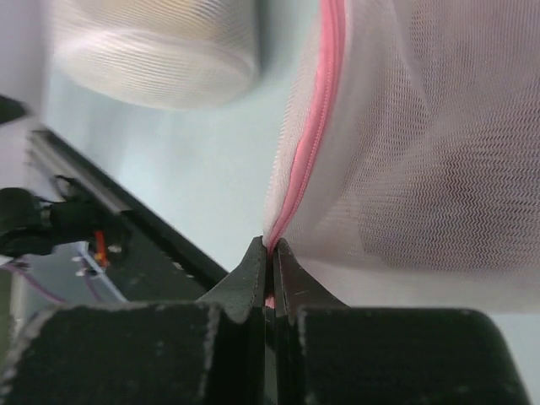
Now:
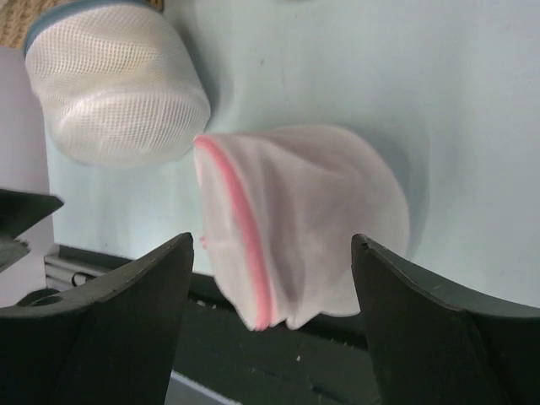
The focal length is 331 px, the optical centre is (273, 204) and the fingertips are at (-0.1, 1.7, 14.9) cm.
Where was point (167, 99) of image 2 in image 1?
[209, 63]
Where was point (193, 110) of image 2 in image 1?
[233, 78]
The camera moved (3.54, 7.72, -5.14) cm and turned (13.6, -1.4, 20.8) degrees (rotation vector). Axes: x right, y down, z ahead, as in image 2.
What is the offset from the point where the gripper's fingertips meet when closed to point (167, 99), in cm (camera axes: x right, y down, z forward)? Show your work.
Same point in image 1: (209, 63)
Lens distortion: small
Without the rotation = (209, 63) rotated by (-13.6, 1.4, -20.8) degrees = (191, 175)
Parallax in y = 175 − 99 = 76 px
Pixels from centre = 175 − 204 = -29 px
Depth = (focal length × move down − pixels from centre × move ahead) / parallax = (331 × 7.72 − (-29) × (-5.14)) / 76 = (2555.32 − 149.06) / 76 = 2406.26 / 76 = 31.7 cm
Right of the camera ≈ -10.3 cm
Down from the camera ≈ -10.1 cm
From the fingertips = (right, down, depth) − fingertips = (-10.3, -10.1, 31.7) − (-0.1, 1.7, 14.9) = (-10.2, -11.8, 16.8) cm
Is that point where the fingertips would close? no
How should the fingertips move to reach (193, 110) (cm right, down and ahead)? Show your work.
Same point in image 1: (233, 78)
Lens distortion: small
Without the rotation = (233, 78) rotated by (-13.6, 1.4, -20.8) degrees = (217, 180)
Parallax in y = 180 − 110 = 70 px
Pixels from centre = 180 − 204 = -24 px
Depth = (focal length × move down − pixels from centre × move ahead) / parallax = (331 × 7.72 − (-24) × (-5.14)) / 70 = (2555.32 − 123.36) / 70 = 2431.96 / 70 = 34.7 cm
Right of the camera = (x − centre x) × depth / focal length = (193 − 273) × 34.7 / 331 = -8.4 cm
Down from the camera = (y − centre y) × depth / focal length = (110 − 204) × 34.7 / 331 = -9.9 cm
From the fingertips = (right, down, depth) − fingertips = (-8.4, -9.9, 34.7) − (-0.1, 1.7, 14.9) = (-8.3, -11.6, 19.8) cm
Is that point where the fingertips would close? no
